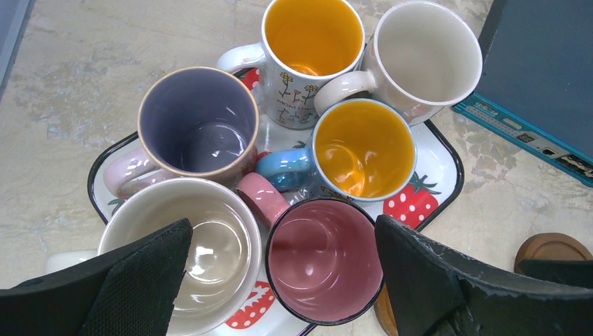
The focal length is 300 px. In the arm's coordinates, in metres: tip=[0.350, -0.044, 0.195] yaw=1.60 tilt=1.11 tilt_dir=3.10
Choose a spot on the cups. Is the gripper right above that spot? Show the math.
Cups: at (323, 258)
Where the gripper would land: (276, 231)
Offset right in the picture: about 0.055 m
Offset up in the picture: about -0.019 m
Picture right, in the arm's axes = (cos(yaw), sin(yaw)) = (cos(1.60), sin(1.60)) = (-0.029, 1.000)
Picture up, in the arm's axes = (-sin(yaw), cos(yaw)) = (-1.000, -0.029)
Move = offset right * picture right + offset up * picture up = 0.055 * (-0.029, 1.000) + (-0.019) * (-1.000, -0.029) = (0.017, 0.056) m
New position = tip + move = (0.350, -0.044) + (0.017, 0.056) = (0.367, 0.012) m
Length of the move = sqrt(0.017^2 + 0.056^2) = 0.059 m
Lined up (within 0.02 m)? 0.059 >= 0.02, so no
